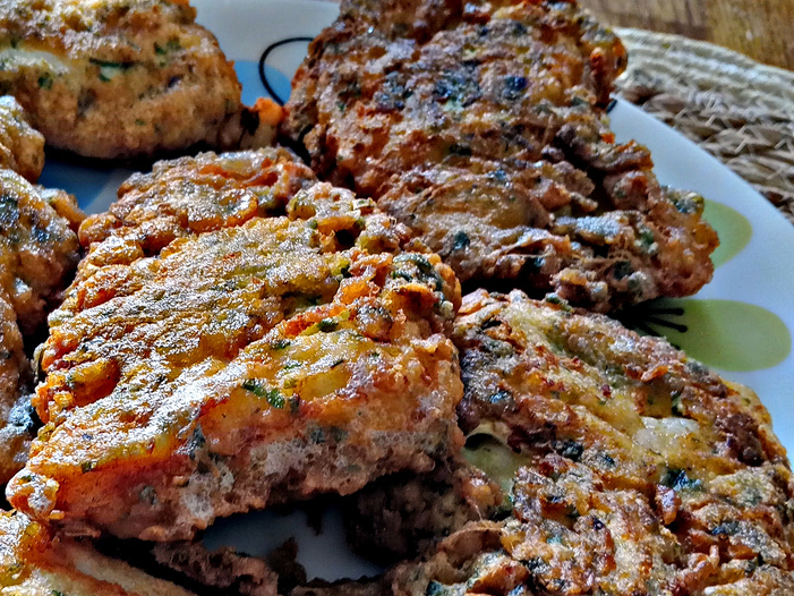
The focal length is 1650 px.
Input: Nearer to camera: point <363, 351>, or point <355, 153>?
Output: Point <363, 351>.
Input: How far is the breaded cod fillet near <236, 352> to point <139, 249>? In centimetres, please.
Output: Roughly 4.7 centimeters.
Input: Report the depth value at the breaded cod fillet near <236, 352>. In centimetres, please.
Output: Roughly 37.6 centimeters.
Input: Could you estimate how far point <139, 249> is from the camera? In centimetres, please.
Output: Roughly 40.6 centimeters.
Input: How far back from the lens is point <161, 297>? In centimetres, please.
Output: Roughly 38.7 centimeters.
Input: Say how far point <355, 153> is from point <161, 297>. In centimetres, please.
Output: Roughly 8.8 centimeters.
